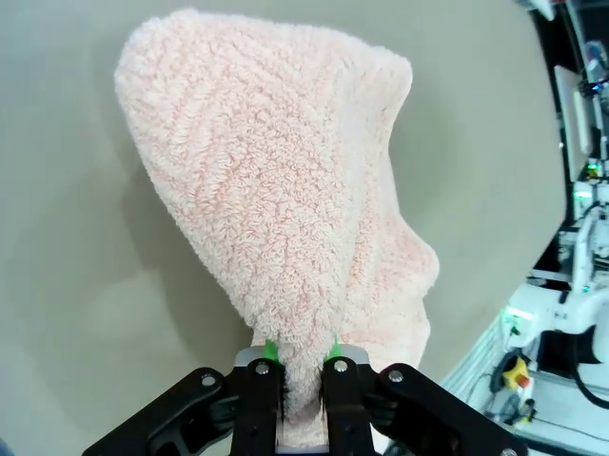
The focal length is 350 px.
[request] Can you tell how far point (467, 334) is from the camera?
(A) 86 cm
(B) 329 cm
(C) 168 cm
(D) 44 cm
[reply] (D) 44 cm
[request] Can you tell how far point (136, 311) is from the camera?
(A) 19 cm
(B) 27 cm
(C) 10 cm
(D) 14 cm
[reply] (A) 19 cm
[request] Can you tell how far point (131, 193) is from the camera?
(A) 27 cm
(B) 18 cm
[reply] (B) 18 cm
